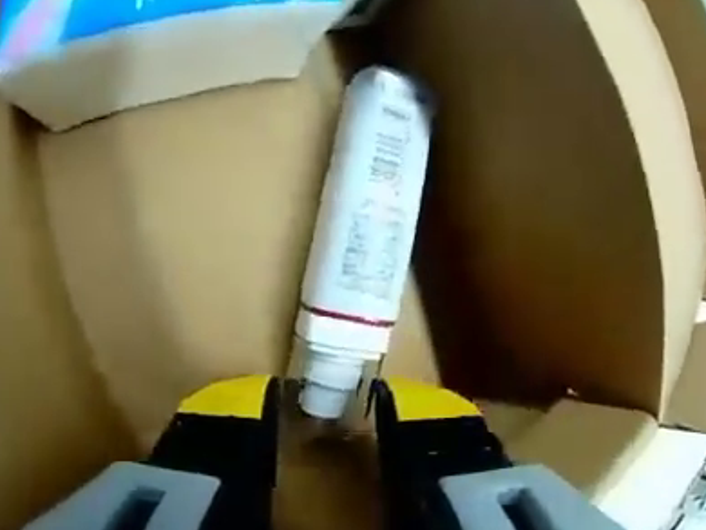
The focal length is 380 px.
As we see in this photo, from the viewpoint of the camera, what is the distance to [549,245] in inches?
4.12

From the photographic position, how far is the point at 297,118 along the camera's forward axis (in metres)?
0.131

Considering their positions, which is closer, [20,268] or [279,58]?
[20,268]

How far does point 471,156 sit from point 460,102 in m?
0.019

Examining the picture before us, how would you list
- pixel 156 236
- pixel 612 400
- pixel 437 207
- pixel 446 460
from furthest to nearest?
pixel 437 207
pixel 156 236
pixel 612 400
pixel 446 460

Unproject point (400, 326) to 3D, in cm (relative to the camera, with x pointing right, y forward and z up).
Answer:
(1.9, 14.6, -2.4)

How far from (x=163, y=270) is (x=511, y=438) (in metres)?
0.126

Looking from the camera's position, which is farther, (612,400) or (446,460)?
(612,400)

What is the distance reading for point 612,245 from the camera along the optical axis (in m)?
0.084

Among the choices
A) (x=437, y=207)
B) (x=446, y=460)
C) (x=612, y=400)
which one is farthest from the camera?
(x=437, y=207)

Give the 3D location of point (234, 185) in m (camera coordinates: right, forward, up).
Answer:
(-0.041, 0.124, 0.027)

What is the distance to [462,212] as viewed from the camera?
5.34 inches

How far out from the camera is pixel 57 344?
8.9 cm

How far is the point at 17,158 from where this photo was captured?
0.085 meters

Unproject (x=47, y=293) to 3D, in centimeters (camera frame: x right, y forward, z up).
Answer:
(-9.5, 9.2, -1.3)

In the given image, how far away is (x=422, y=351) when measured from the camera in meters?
0.150

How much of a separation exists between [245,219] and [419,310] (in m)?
0.075

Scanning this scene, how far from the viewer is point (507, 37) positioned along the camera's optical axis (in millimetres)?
86

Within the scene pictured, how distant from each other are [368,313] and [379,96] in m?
0.067

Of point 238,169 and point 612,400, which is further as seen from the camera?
point 238,169

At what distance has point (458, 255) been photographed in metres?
0.145

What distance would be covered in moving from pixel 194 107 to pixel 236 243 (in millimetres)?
51

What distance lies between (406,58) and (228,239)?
9.3 cm
